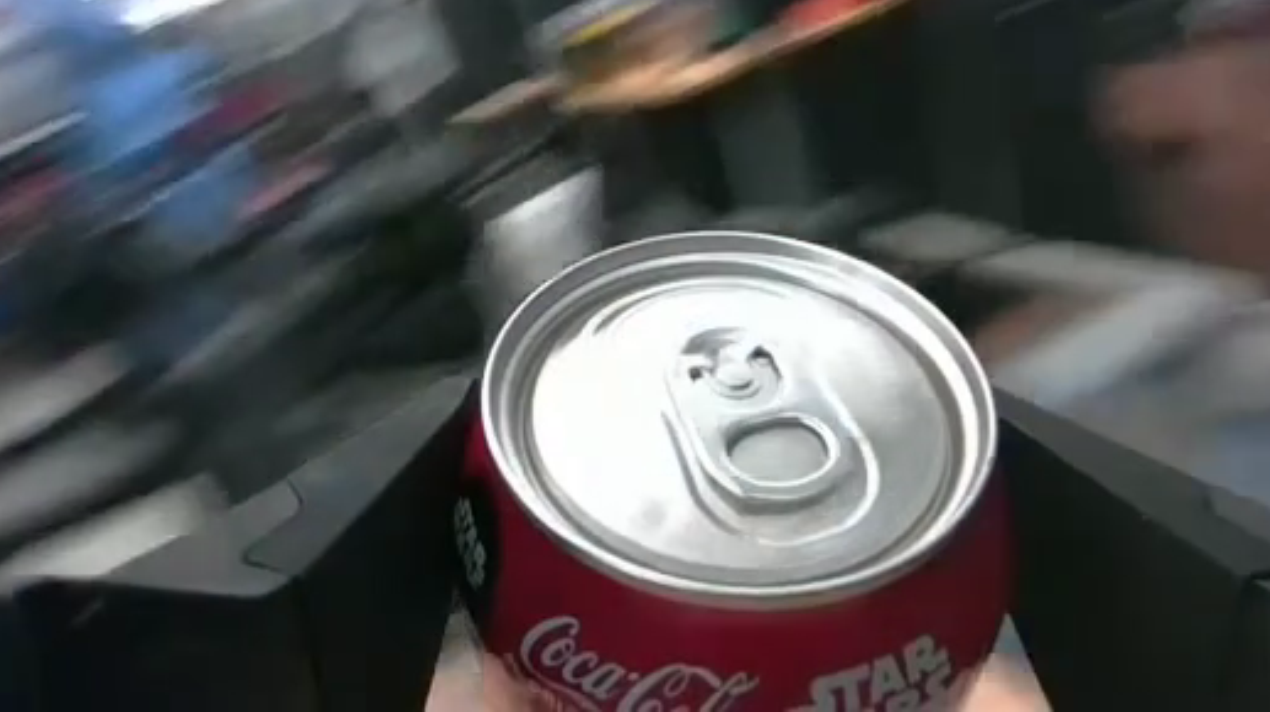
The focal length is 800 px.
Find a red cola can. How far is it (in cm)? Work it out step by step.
Pixel: (730, 514)
Opposite edges: (467, 472), (991, 472)
Size in pixels = 991 - 467 = 524 px
True size: about 5.3 cm
Distance from the camera = focal length * true size / size in pixels = 800 * 5.3 / 524 = 8.1 cm
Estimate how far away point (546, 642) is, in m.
0.075
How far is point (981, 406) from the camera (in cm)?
8.4
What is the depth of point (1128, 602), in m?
0.072
